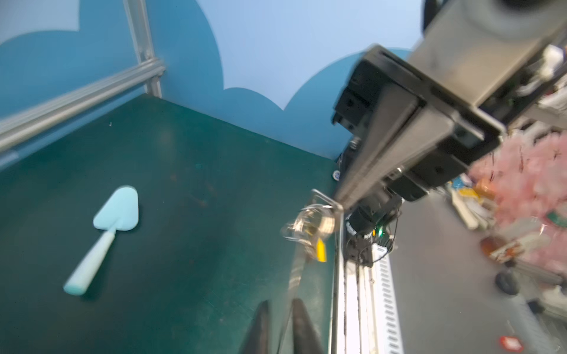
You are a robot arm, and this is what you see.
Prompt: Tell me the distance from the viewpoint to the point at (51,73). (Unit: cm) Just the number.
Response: 43.7

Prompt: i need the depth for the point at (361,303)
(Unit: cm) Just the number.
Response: 41.2

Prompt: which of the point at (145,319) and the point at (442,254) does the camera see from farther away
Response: point at (442,254)

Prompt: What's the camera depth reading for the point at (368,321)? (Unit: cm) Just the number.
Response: 39.3

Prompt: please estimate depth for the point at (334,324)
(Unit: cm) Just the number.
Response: 37.7

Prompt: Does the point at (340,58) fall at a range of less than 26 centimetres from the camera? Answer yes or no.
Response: no

